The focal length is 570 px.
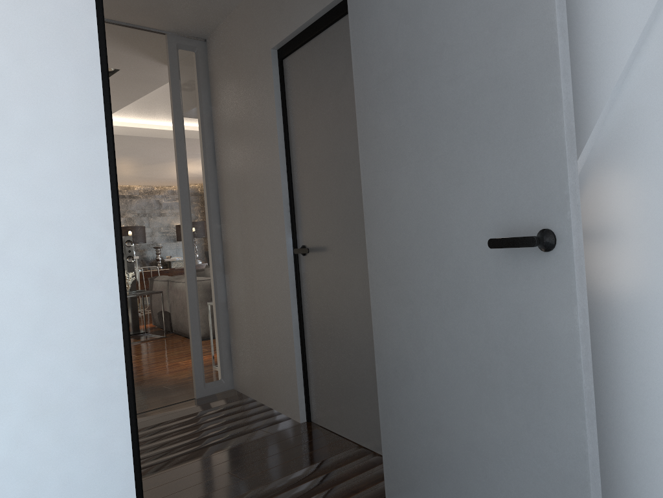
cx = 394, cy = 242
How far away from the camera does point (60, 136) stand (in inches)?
54.8

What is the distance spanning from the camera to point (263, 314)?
11.6 ft

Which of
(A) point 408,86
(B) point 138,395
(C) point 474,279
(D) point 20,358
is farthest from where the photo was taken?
(B) point 138,395

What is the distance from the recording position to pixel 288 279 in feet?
10.5

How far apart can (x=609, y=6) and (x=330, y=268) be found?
1851 mm

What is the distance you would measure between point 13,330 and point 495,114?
4.30ft

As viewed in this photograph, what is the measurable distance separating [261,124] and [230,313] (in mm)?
1429

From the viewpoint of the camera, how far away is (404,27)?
6.19 feet

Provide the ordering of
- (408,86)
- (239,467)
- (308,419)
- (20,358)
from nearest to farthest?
(20,358)
(408,86)
(239,467)
(308,419)

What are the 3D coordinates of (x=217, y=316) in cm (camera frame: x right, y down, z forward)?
(-125, 52, 404)

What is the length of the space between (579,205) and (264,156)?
2.32 meters

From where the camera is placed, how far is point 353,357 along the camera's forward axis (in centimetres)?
277

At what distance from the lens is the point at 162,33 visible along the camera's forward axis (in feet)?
12.6

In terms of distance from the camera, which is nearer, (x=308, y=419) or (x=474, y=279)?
(x=474, y=279)

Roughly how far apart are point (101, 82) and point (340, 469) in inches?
71.8

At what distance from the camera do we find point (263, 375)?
360cm

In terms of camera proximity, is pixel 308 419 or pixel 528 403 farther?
pixel 308 419

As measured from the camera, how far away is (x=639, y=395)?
148 cm

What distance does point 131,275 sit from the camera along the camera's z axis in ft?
22.7

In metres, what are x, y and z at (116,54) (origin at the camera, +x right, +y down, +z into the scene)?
(-2.05, -1.40, 4.21)

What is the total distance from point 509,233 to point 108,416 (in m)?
1.15

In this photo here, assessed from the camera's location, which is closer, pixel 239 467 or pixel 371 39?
pixel 371 39

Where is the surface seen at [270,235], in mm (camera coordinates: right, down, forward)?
(-730, -45, 3359)
